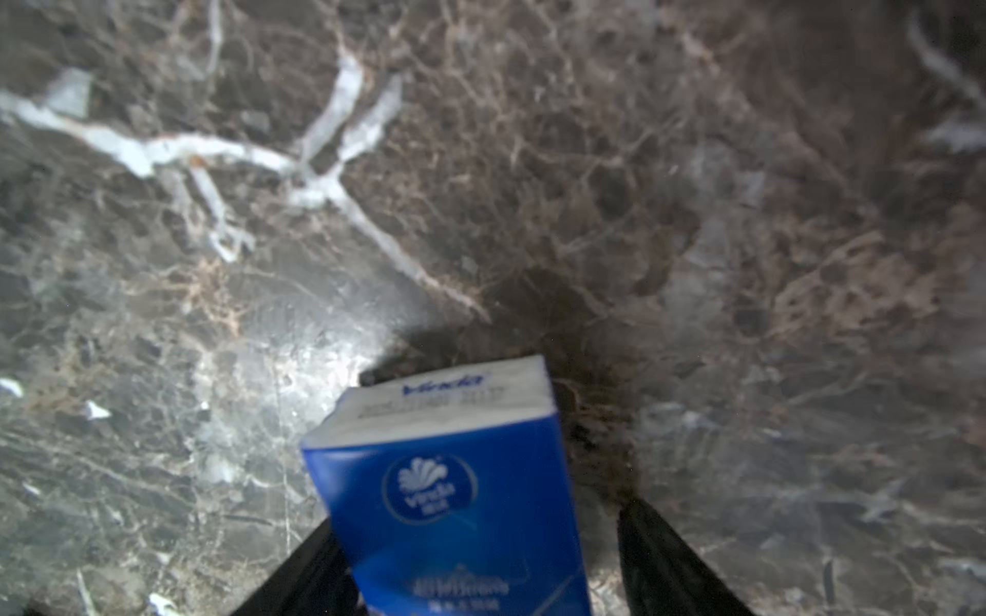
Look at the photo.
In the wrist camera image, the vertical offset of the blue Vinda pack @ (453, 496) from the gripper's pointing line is 2.9 cm up.
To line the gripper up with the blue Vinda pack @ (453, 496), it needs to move 0.7 cm to the left.
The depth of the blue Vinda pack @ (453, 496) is 6.7 cm.
